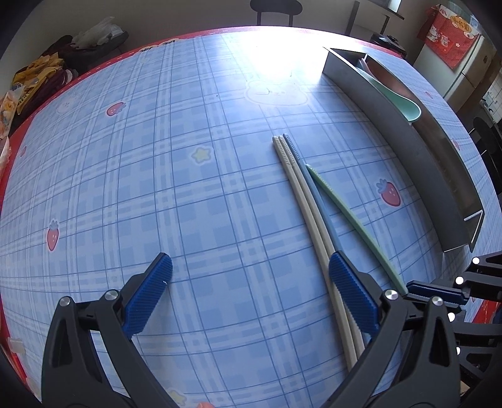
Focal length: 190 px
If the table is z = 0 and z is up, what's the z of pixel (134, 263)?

0.0 cm

